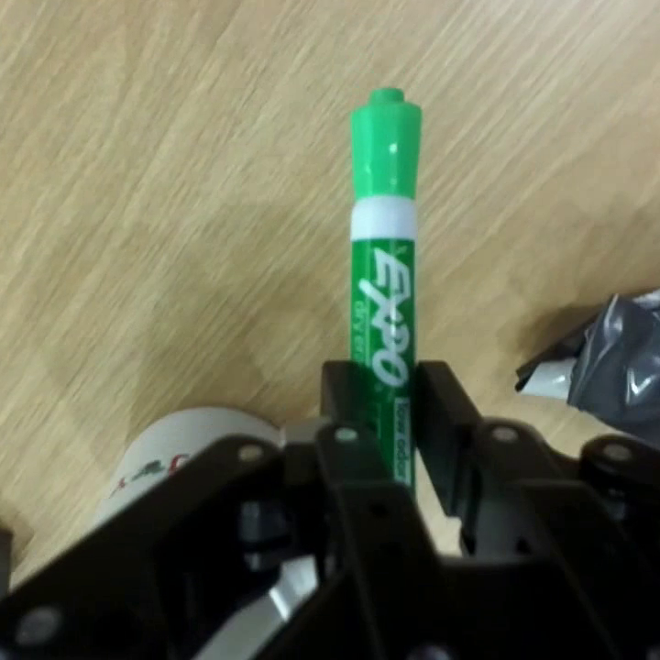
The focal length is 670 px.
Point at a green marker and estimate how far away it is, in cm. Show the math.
Pixel: (385, 122)
Edge pixels: (352, 287), (414, 287)
Apparent span = 414 - 352 = 62 px
True span ≈ 1.5 cm
Depth = focal length * true span / apparent span = 670 * 1.5 / 62 = 16.2 cm
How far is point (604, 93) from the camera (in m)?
0.271
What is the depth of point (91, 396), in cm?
32.3
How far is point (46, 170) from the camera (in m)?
0.287
